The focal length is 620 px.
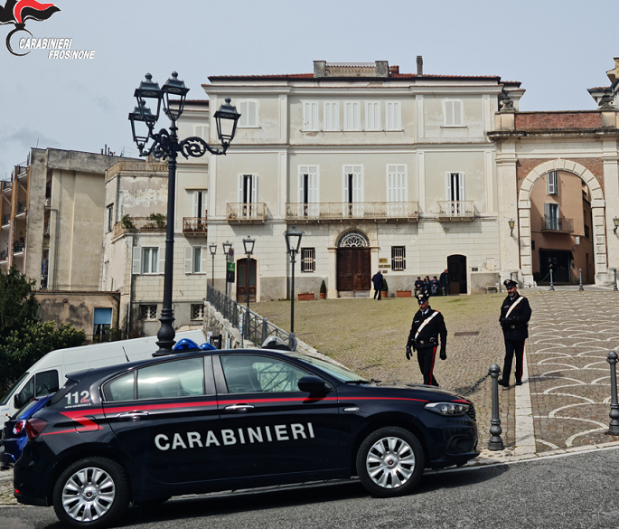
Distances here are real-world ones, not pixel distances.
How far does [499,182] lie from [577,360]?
24.7m

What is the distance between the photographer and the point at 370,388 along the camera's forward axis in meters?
5.76

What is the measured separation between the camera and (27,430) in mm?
5429

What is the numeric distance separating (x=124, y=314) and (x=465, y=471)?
36.4m

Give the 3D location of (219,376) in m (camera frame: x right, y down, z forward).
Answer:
(-0.82, 1.02, 5.66)

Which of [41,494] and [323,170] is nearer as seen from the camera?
[41,494]

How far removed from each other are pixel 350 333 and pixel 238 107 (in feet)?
66.8

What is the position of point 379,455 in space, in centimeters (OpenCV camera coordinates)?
(62, 170, 556)

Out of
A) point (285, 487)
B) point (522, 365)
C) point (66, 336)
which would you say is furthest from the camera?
point (66, 336)

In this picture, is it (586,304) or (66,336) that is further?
(66,336)

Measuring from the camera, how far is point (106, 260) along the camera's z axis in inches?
1791

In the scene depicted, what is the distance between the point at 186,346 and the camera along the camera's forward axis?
7481 millimetres

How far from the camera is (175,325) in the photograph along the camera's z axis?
1573 inches

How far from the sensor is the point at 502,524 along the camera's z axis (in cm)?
450

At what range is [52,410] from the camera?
552cm

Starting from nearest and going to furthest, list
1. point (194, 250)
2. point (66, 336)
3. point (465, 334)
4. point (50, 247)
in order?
point (465, 334), point (66, 336), point (194, 250), point (50, 247)

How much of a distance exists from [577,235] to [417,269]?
16.8 m

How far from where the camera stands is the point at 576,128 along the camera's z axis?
115 ft

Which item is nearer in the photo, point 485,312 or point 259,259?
point 485,312

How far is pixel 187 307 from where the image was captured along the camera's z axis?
1568 inches

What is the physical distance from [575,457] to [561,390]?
3819mm

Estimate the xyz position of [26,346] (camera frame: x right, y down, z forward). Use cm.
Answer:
(-1383, 402, 3046)

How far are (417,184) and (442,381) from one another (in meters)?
25.4
